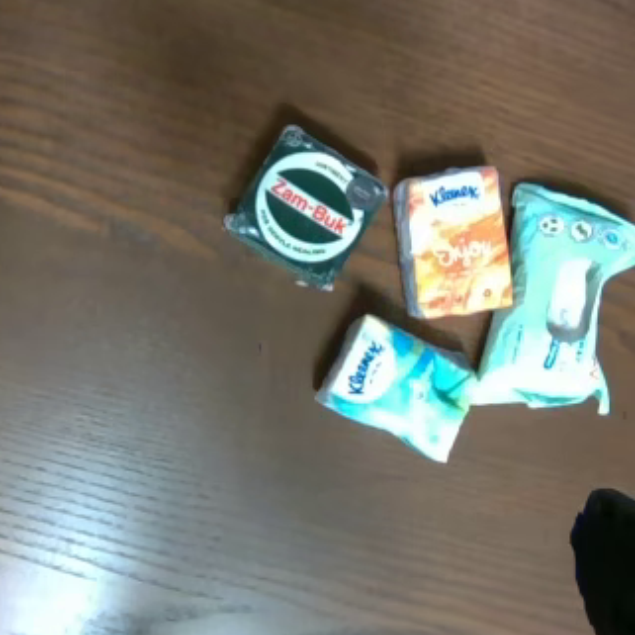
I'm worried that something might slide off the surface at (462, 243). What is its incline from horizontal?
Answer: 4°
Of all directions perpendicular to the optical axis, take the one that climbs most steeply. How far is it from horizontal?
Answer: 13°
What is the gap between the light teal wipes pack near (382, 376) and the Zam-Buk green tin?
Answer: 0.8 inches
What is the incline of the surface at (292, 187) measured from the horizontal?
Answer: 2°
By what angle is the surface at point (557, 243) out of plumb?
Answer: 68°
